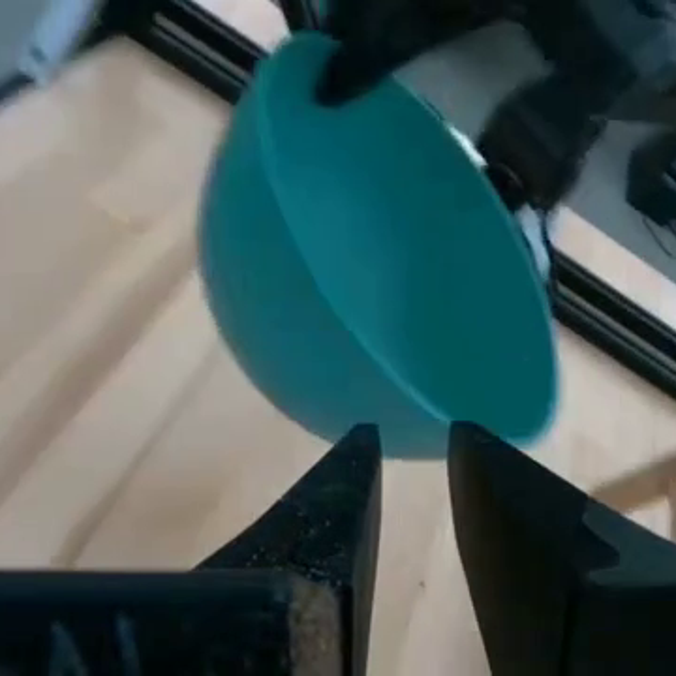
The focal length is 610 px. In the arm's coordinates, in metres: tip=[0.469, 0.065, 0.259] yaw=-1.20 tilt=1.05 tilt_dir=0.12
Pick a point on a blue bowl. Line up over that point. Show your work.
Blue bowl: at (380, 307)
Where the gripper would land: (166, 667)
Offset right in the image ≈ 0.037 m
Offset up in the image ≈ 0.108 m
Image right, in the arm's axes = (cos(yaw), sin(yaw)) = (cos(-1.20), sin(-1.20)) = (0.362, -0.932)
Image up, in the arm's axes = (-sin(yaw), cos(yaw)) = (0.932, 0.362)
Move = offset right × image right + offset up × image up = 0.037 × (0.362, -0.932) + 0.108 × (0.932, 0.362) = (0.114, 0.005) m
New position = tip + move = (0.469, 0.065) + (0.114, 0.005) = (0.583, 0.070) m
Distance to move = √(0.114² + 0.005²) = 0.114 m
Lined up before the move (within 0.02 m)? 0.114 ≥ 0.02, so no
